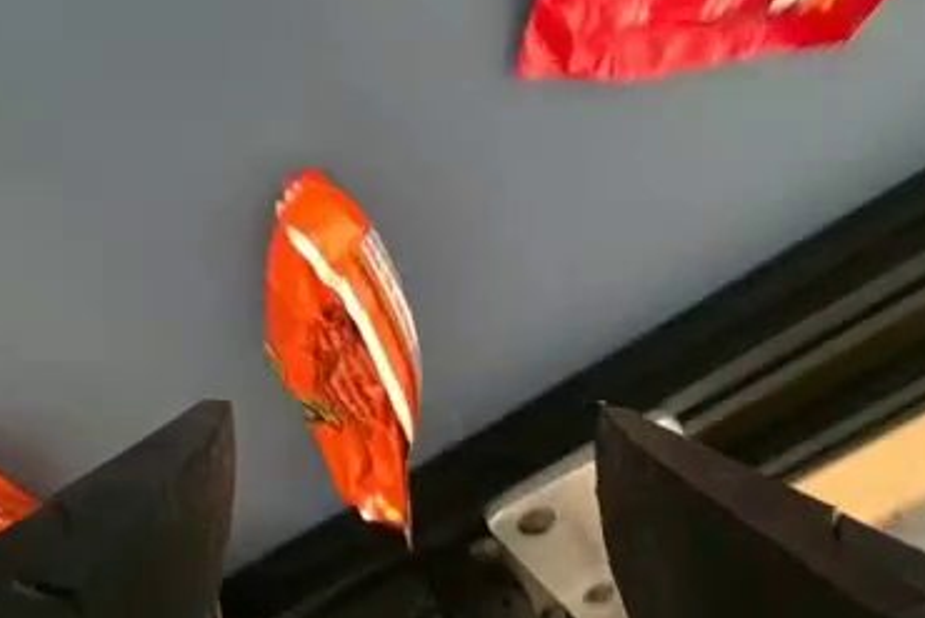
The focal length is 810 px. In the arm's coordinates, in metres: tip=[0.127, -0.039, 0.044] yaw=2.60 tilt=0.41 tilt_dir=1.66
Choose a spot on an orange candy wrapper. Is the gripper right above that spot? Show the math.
Orange candy wrapper: at (338, 324)
Going straight down, the gripper lands at: (349, 257)
Gap right in the image ≈ -0.003 m
Gap up in the image ≈ -0.011 m
Image right, in the arm's axes = (cos(yaw), sin(yaw)) = (cos(2.60), sin(2.60)) = (-0.857, 0.516)
Image up, in the arm's axes = (-sin(yaw), cos(yaw)) = (-0.516, -0.857)
Move = gap right * image right + gap up * image up = -0.003 * (-0.857, 0.516) + (-0.011) * (-0.516, -0.857) = (0.008, 0.008) m
Goal = tip + move = (0.127, -0.039) + (0.008, 0.008) = (0.135, -0.031) m
Length of the move = sqrt(0.008^2 + 0.008^2) = 0.011 m
Lined up (within 0.02 m)? 0.011 < 0.02, so yes
